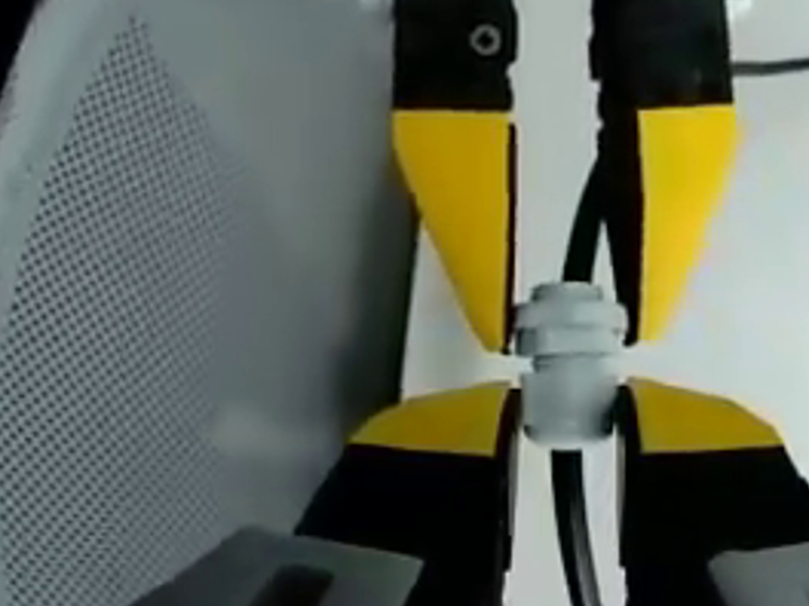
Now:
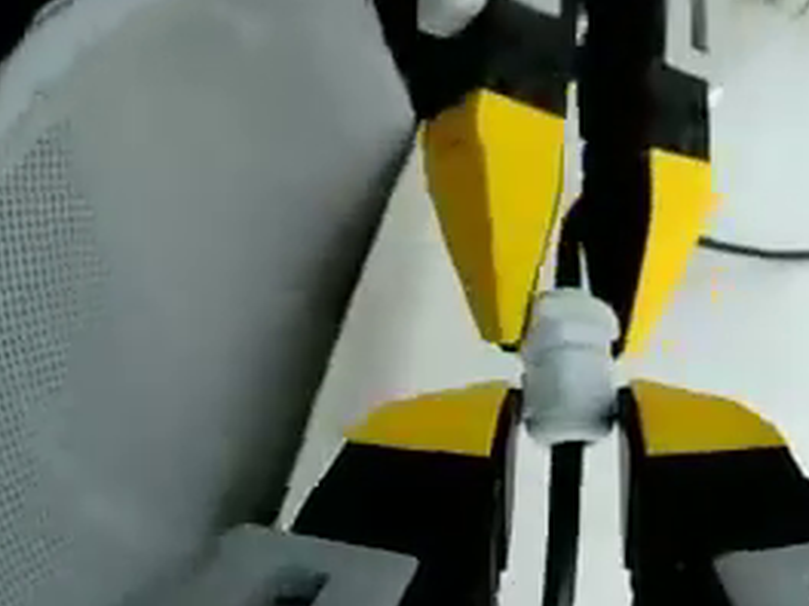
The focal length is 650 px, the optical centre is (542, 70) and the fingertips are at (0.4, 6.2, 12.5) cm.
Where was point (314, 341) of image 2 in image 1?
[403, 213]
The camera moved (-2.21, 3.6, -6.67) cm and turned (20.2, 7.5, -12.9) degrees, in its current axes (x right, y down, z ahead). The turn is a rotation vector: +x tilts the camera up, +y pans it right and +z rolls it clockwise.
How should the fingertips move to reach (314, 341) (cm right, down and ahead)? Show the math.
In image 1: (403, 213)
Lens distortion: too large to triangulate
Depth by eye ≈ 29.5 cm
Right of the camera ≈ -11.6 cm
Down from the camera ≈ 13.8 cm
Offset = (right, down, depth) - fingertips = (-11.6, 13.8, 29.5) - (0.4, 6.2, 12.5) = (-12.0, 7.6, 17.0) cm
Between the fingers? no
